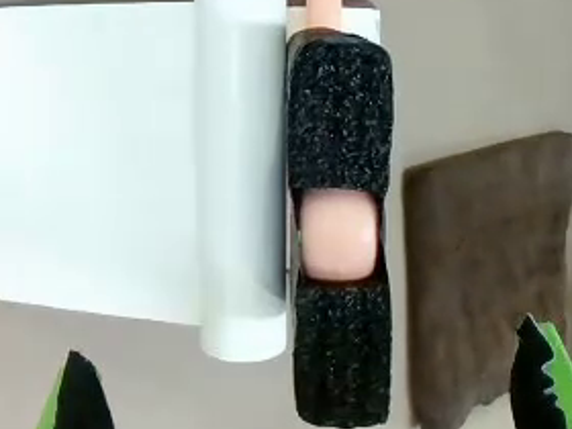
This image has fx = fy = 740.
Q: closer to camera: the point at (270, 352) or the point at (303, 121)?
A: point at (303, 121)
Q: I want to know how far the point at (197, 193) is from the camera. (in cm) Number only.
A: 21
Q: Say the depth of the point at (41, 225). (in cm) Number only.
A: 24
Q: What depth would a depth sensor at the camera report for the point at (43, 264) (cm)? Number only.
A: 24
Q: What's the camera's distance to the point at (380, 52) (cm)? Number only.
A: 14
